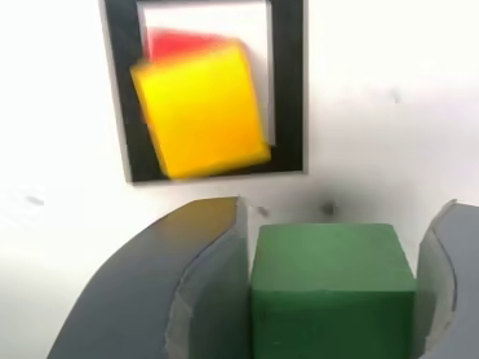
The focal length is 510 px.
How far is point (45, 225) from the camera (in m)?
0.279
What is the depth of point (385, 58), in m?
0.257
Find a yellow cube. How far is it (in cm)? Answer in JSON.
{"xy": [196, 98], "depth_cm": 17.9}
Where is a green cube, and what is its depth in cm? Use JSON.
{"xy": [329, 338], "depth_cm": 11.7}
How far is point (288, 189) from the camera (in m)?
0.283
